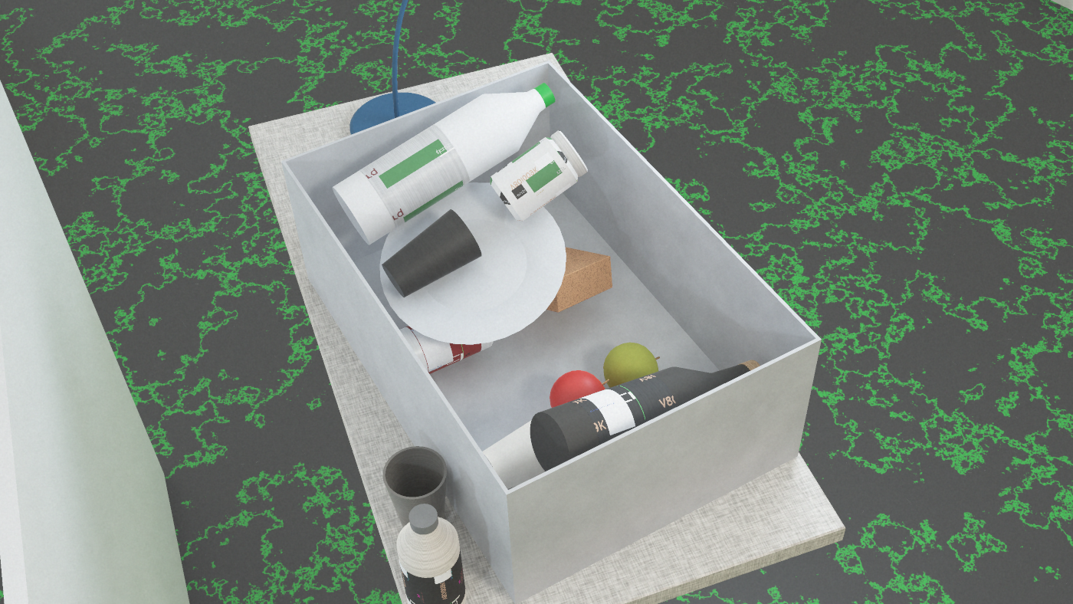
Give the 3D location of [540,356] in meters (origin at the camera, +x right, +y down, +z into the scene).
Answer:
(0.006, 0.073, 1.713)

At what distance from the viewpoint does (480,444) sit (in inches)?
63.71

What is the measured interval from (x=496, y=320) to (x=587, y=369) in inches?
5.92

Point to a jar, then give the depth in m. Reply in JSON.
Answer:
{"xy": [538, 175], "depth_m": 1.636}

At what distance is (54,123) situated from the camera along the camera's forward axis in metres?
3.357

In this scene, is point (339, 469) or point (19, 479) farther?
point (339, 469)

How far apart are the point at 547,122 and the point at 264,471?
1095 millimetres

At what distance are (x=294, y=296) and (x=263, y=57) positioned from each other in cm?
91.5

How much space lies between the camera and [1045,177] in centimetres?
310.7

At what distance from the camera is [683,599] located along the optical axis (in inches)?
93.15

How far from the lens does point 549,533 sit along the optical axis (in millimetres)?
1401

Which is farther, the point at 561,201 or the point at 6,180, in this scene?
the point at 561,201

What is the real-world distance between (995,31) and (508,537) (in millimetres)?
2674

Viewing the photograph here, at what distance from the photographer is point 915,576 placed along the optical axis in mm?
2385

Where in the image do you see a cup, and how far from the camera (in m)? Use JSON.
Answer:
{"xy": [415, 480], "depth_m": 1.538}

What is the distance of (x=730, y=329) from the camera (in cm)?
161.4

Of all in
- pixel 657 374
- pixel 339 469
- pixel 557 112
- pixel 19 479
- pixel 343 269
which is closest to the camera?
pixel 19 479

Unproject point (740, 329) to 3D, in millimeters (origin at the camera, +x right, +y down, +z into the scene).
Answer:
(251, 34, 1589)

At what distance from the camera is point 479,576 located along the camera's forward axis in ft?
4.903
